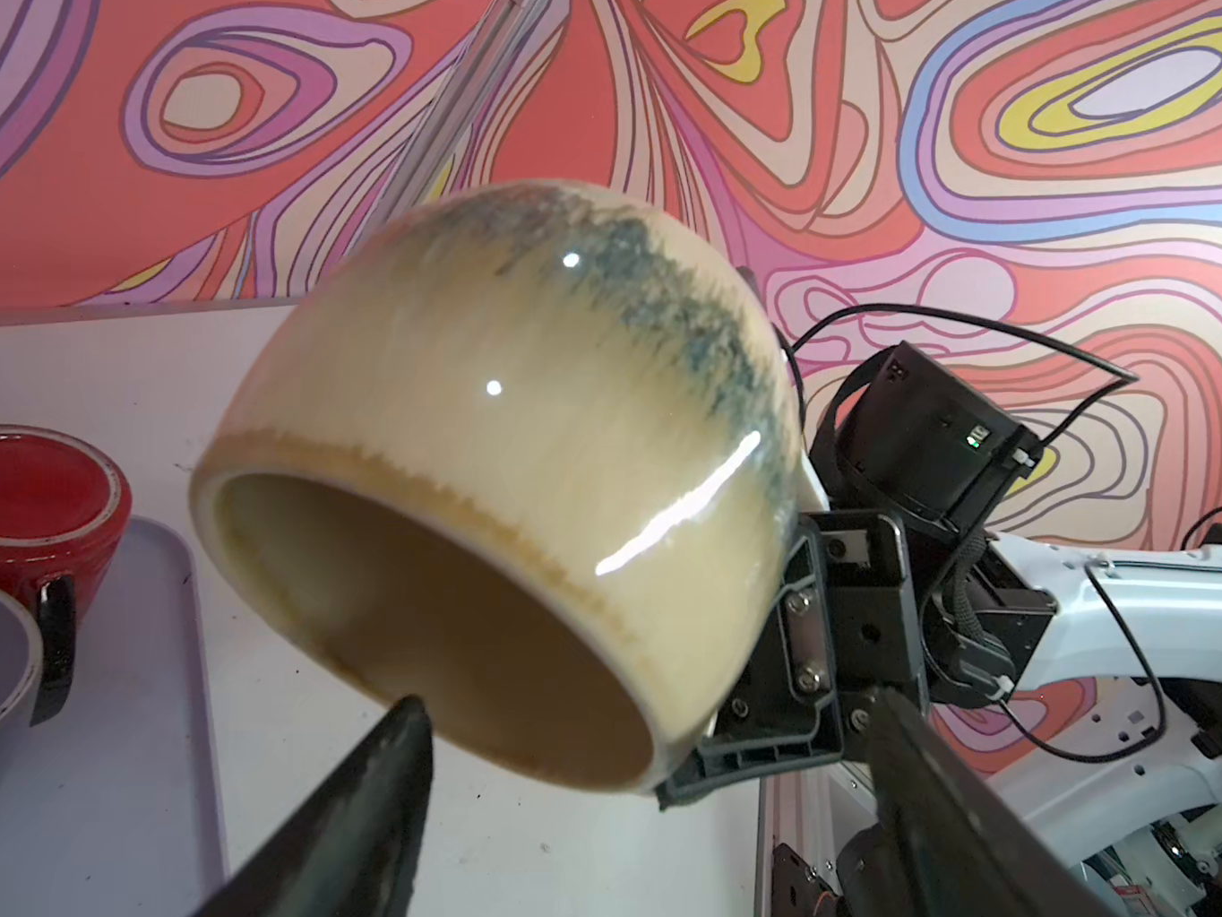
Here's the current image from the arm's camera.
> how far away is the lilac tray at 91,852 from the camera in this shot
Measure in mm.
268
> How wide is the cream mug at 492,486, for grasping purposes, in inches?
3.3
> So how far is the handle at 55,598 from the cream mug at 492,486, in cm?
32.1
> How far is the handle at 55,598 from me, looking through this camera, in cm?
26.6
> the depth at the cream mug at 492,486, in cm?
7.3
